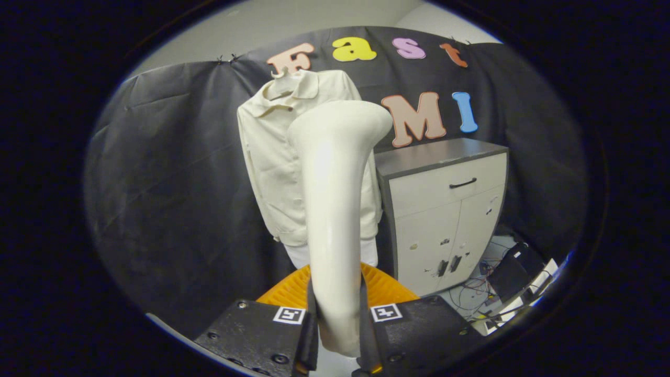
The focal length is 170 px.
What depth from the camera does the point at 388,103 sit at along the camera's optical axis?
2.100ft

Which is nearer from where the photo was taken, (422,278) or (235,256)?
(235,256)

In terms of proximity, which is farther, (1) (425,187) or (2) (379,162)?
(2) (379,162)

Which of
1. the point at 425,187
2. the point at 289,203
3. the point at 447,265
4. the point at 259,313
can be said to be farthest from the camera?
the point at 447,265

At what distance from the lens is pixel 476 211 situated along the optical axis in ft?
1.567

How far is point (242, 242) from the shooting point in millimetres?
590

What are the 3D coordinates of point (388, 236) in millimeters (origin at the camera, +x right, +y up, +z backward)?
(168, -161, -548)

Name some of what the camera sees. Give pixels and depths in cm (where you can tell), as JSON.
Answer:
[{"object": "steamer", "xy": [335, 209]}, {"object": "shirt", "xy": [267, 157], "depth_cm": 47.5}]

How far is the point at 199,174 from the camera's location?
0.462 meters

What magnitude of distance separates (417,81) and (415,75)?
0.148 feet

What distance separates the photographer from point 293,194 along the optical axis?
516mm

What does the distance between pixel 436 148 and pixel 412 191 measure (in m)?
0.264

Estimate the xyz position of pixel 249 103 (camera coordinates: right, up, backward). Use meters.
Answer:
(-0.291, 0.340, -0.425)

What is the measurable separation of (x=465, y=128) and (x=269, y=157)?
0.961 metres

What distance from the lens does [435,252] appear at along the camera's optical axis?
1.853 feet

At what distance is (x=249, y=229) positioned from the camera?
2.059 ft

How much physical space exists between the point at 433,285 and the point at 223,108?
4.726 feet

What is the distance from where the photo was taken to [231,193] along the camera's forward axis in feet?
1.891
